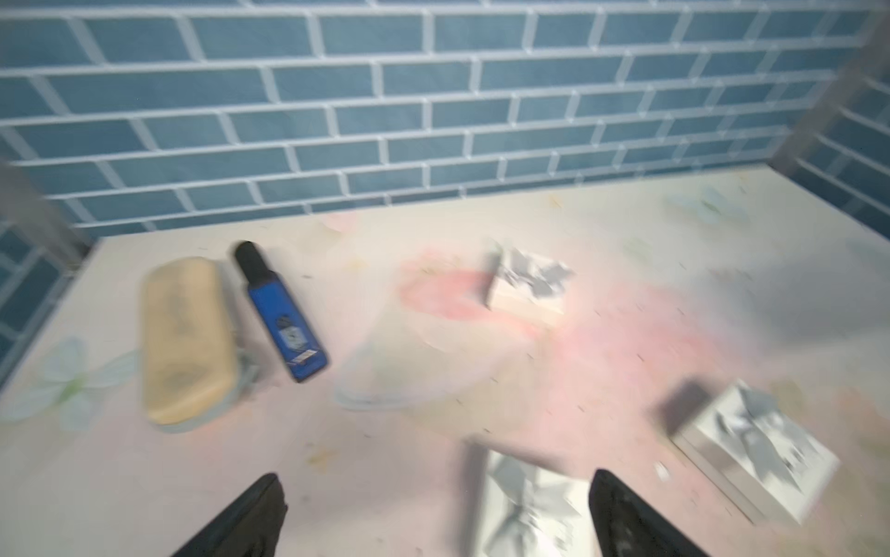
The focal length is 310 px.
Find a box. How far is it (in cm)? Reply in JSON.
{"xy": [758, 455], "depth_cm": 22.9}
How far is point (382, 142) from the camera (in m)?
0.412
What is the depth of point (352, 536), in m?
0.224
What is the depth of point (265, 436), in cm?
26.2
